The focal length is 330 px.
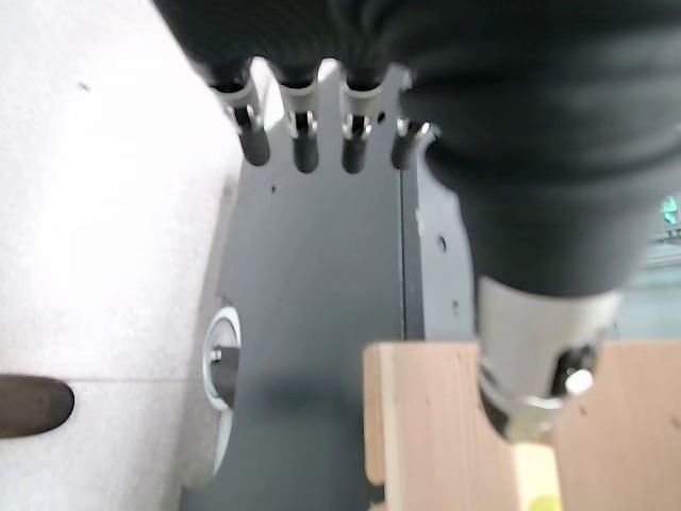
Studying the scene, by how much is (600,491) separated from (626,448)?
0.015 metres

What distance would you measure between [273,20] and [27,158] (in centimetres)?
56.7

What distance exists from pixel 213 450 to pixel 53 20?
27.45 inches

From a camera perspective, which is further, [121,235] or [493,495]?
[121,235]

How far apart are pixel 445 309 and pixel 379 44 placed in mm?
202

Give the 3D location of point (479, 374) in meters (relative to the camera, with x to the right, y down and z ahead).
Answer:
(0.034, 0.026, 0.086)

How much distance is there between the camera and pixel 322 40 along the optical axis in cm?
7.1

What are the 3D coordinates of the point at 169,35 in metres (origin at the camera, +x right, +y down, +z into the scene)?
(-0.332, -0.445, 0.621)

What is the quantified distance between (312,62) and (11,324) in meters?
0.524

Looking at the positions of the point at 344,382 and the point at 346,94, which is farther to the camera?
the point at 344,382

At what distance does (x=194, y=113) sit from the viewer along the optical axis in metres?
0.625

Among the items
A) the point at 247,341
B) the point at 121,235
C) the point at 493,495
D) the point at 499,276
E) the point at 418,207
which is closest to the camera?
the point at 499,276

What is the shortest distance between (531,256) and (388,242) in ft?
0.669

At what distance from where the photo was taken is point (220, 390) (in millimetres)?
443

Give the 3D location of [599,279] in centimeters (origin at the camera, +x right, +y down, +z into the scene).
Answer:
(4.4, 0.1, 5.8)

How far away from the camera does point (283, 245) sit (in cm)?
39.0

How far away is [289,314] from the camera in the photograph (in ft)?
1.120

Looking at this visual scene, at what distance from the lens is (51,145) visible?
0.464m

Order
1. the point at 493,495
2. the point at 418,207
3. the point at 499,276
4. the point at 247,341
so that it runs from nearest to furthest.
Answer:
the point at 499,276 < the point at 493,495 < the point at 418,207 < the point at 247,341

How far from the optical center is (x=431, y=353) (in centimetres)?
14.7

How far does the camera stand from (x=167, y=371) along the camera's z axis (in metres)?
0.506

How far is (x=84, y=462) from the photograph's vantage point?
0.419 metres

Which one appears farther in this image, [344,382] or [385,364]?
[344,382]
